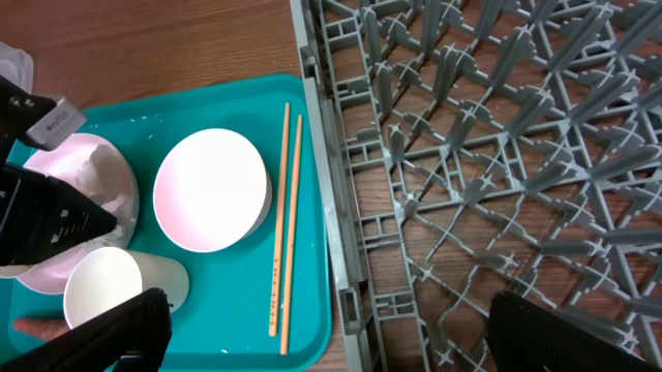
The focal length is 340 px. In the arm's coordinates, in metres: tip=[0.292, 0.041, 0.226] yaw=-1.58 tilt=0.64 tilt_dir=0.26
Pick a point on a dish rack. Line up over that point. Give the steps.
Dish rack: at (483, 101)
Where the gripper would land: (376, 266)
Error right in the image ≈ 0.104 m
Error up in the image ≈ 0.154 m
Image right, in the arm's axes = (cos(yaw), sin(yaw)) = (cos(-1.58), sin(-1.58)) = (-0.009, -1.000)
Image up, in the arm's axes = (-sin(yaw), cos(yaw)) = (1.000, -0.009)
Move = error right · image right + error up · image up = 0.104 · (-0.009, -1.000) + 0.154 · (1.000, -0.009) = (0.153, -0.105) m
New position = tip + move = (0.292, 0.041) + (0.153, -0.105) = (0.445, -0.064) m
Distance to move = √(0.153² + (-0.105)²) = 0.186 m
Lined up to begin with (within 0.02 m)? 0.186 ≥ 0.02, so no
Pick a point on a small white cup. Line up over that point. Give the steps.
Small white cup: at (116, 273)
Where the gripper would land: (376, 266)
Error right in the image ≈ -0.217 m
Error up in the image ≈ -0.007 m
Image right, in the arm's axes = (cos(yaw), sin(yaw)) = (cos(-1.58), sin(-1.58)) = (-0.009, -1.000)
Image up, in the arm's axes = (-sin(yaw), cos(yaw)) = (1.000, -0.009)
Move = error right · image right + error up · image up = -0.217 · (-0.009, -1.000) + (-0.007) · (1.000, -0.009) = (-0.005, 0.217) m
New position = tip + move = (0.292, 0.041) + (-0.005, 0.217) = (0.287, 0.258) m
Distance to move = √((-0.005)² + 0.217²) = 0.217 m
Lined up to begin with (within 0.02 m)? 0.217 ≥ 0.02, so no
